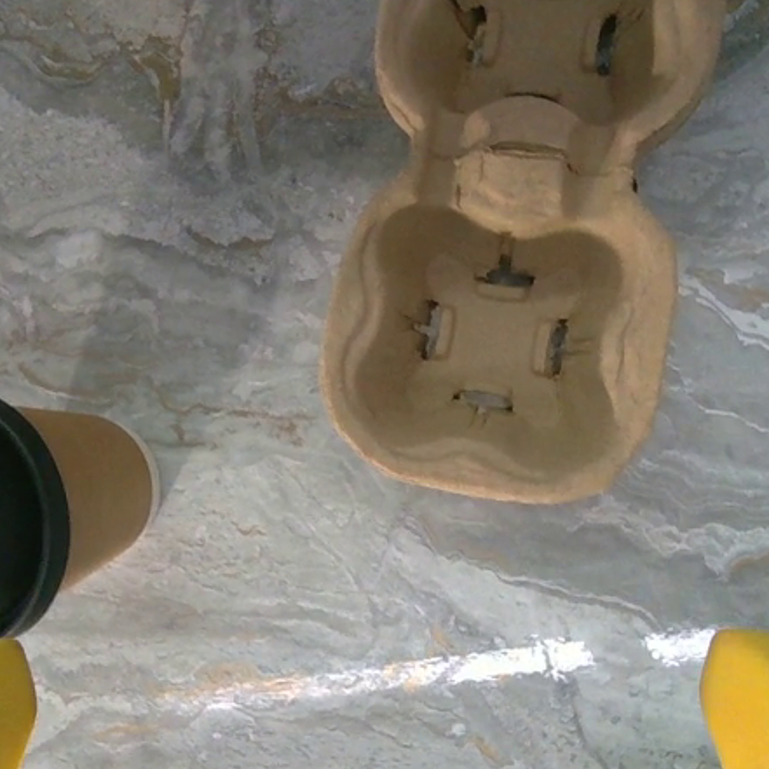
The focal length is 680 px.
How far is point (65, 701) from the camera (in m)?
0.32
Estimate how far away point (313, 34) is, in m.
0.28
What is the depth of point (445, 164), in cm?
22.2
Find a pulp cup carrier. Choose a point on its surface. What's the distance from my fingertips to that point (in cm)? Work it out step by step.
Where the fingertips would meet: pixel (369, 668), depth: about 9.3 cm
Pulp cup carrier: pixel (497, 340), depth: about 25.3 cm
Ahead = object depth - fingertip depth = 25.3 - 9.3 = 16.0 cm
Right of the fingertips: about 4.9 cm
Down from the fingertips: about -6.1 cm
Straight-line distance = sqrt(ahead^2 + right^2 + down^2) = sqrt(16.0^2 + 4.9^2 + (-6.1)^2) = 17.8 cm
